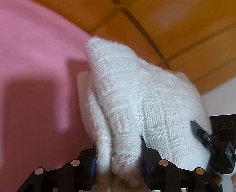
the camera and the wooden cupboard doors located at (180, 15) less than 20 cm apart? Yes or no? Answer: No.
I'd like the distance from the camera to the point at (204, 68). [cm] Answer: 71 cm.
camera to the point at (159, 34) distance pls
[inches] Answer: 19 in.
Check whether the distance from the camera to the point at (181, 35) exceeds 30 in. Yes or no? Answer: No.
